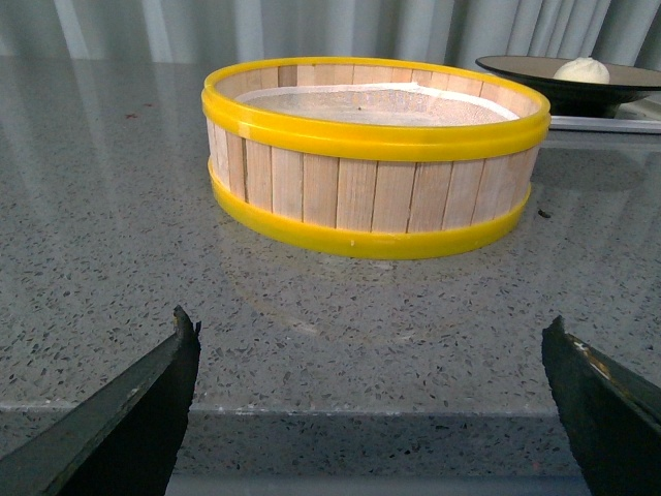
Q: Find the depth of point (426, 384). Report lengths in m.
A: about 0.147 meters
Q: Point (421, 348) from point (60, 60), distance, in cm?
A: about 83.6 centimeters
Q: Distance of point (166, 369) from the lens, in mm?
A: about 81 millimeters
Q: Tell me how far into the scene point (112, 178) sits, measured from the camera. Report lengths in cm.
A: about 28.8 centimeters
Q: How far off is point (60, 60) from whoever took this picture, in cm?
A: about 71.2 centimeters
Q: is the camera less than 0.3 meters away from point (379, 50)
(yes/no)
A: no
